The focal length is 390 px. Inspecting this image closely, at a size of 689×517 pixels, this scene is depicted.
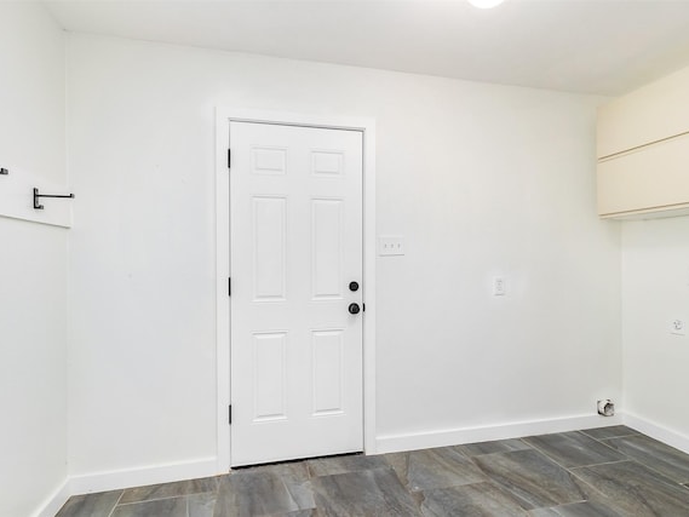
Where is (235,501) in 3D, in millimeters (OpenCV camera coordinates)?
(-564, 1257, 2018)

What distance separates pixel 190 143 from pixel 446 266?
1786 millimetres

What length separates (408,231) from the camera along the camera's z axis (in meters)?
2.60

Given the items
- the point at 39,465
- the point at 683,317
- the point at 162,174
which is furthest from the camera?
the point at 683,317

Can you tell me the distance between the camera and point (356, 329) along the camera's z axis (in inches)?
99.3

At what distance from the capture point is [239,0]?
1.83 metres

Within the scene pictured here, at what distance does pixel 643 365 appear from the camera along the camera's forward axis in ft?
9.45

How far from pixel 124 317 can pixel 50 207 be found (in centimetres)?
67

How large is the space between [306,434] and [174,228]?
1.48 m

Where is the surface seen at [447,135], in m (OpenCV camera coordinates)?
(0.69, -0.84, 2.67)

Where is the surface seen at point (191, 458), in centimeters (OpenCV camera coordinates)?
(-88, 115, 224)

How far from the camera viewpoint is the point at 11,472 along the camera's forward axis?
158cm

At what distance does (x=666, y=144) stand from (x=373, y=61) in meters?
1.81

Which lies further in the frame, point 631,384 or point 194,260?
point 631,384

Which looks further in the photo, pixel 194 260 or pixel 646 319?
pixel 646 319

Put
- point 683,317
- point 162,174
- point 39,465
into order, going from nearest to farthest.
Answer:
point 39,465
point 162,174
point 683,317

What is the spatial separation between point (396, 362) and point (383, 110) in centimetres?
164

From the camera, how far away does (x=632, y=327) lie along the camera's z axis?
116 inches

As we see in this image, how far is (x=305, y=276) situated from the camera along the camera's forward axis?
2.43 meters

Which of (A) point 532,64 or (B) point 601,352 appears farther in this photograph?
(B) point 601,352

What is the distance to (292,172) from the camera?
7.88 feet

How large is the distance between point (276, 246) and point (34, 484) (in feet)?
5.27

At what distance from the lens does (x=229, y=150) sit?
2299 mm
